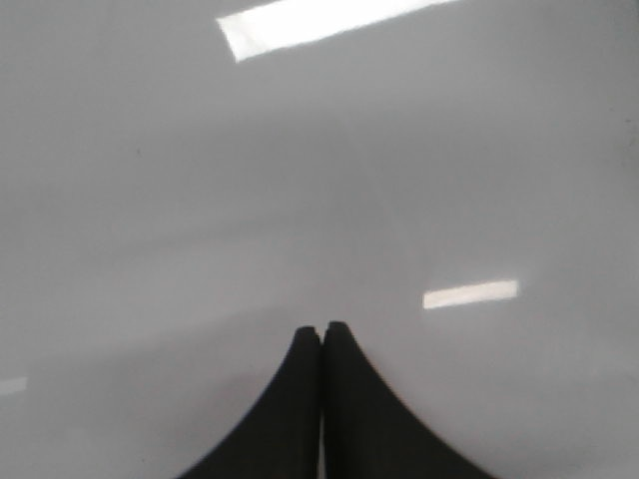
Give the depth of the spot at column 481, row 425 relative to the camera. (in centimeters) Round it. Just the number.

15

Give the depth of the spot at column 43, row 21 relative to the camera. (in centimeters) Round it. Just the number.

17

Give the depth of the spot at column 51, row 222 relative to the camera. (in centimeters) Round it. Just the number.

17

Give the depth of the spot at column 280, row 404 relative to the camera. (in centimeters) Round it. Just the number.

8

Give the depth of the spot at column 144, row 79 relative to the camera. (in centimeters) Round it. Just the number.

17

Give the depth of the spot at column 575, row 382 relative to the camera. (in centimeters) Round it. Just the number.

15

